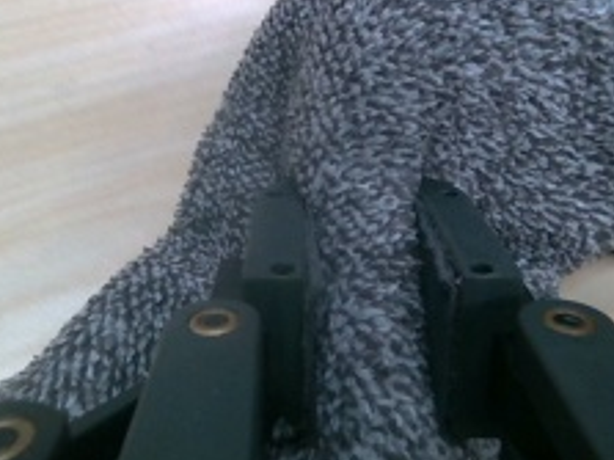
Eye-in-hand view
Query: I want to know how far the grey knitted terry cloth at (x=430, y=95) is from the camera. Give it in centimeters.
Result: 9.7 centimeters
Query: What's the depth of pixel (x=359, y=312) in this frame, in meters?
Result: 0.084 meters
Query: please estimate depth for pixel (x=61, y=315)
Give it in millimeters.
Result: 142 millimeters
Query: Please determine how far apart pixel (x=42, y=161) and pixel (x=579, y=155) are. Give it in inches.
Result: 5.1 inches
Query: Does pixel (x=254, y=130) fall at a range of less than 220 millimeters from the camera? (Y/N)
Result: Y
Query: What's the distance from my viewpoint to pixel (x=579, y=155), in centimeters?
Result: 10.3 centimeters
